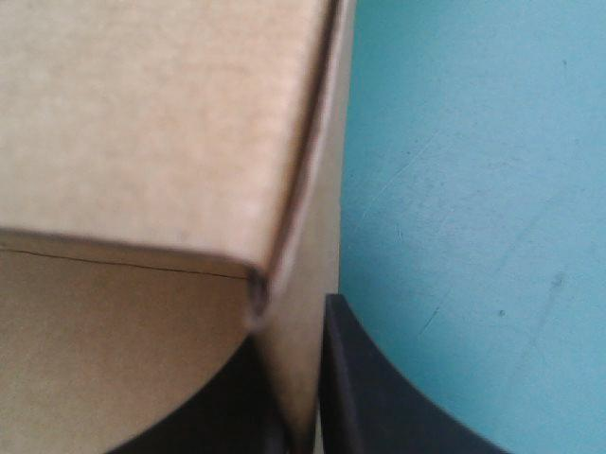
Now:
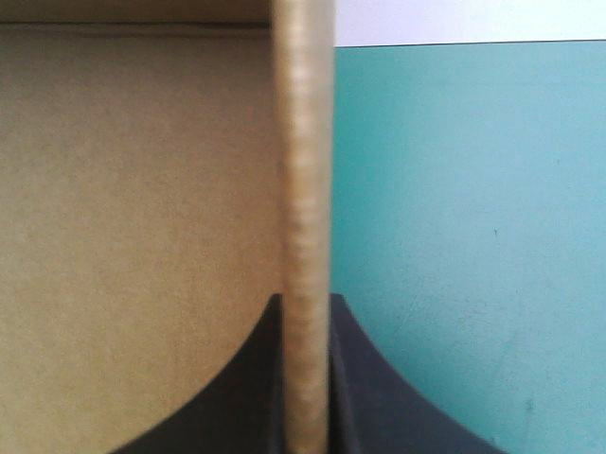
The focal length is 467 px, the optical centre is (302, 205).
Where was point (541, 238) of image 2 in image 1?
out of view
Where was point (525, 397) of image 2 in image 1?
[555, 269]
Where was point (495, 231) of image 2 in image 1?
[565, 61]
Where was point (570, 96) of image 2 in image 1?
out of view
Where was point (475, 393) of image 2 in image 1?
[489, 256]
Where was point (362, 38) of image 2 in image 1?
out of view
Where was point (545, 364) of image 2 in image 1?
[592, 234]
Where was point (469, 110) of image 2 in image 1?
out of view
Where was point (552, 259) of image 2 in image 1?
out of view
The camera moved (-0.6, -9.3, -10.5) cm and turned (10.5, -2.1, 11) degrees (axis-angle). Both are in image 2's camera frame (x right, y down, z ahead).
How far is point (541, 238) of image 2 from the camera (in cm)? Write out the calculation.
Same point in image 1: out of view, so can't triangulate
Depth ≈ 40.7 cm
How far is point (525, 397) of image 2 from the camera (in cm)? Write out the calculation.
Same point in image 1: (555, 269)
Lens distortion: small
With the camera's turn undone = (555, 269) rotated by (-10.5, 2.1, -11) degrees = (603, 306)
Shift in y = 306 − 397 = -91 px
Pixels from centre = 306 − 205 = 101 px
Depth = (focal length × move down − pixels from centre × move ahead) ÷ shift = (467 × (-9.3) − 101 × (-10.5)) ÷ (-91) = (-4343.1 − (-1060.5)) ÷ (-91) = -3282.6 ÷ (-91) = 36.1 cm
